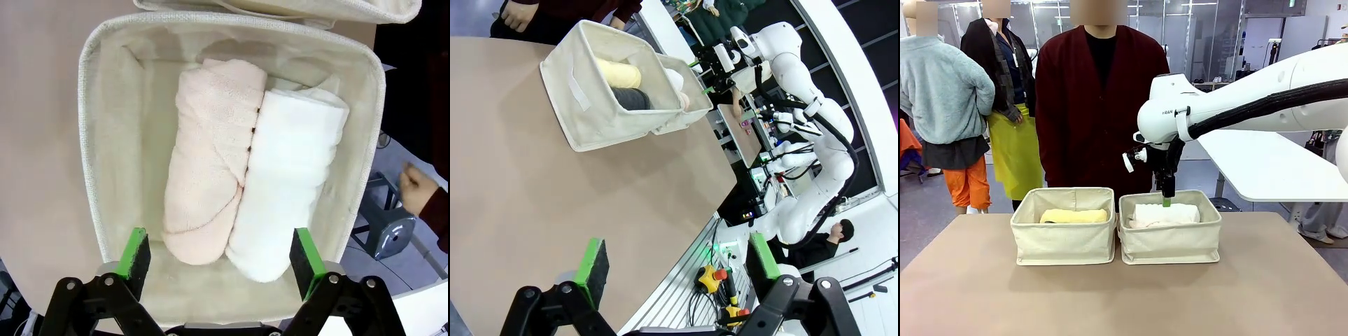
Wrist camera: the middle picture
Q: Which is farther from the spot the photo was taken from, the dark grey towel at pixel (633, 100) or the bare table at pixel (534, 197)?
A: I'd go with the dark grey towel.
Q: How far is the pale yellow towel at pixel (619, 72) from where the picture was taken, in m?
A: Around 0.556 m.
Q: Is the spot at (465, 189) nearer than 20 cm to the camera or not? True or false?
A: false
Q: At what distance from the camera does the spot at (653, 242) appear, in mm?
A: The depth is 541 mm.
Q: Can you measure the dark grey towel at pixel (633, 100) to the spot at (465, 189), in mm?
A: It's about 404 mm.
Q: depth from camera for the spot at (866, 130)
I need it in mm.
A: It's 3539 mm away.
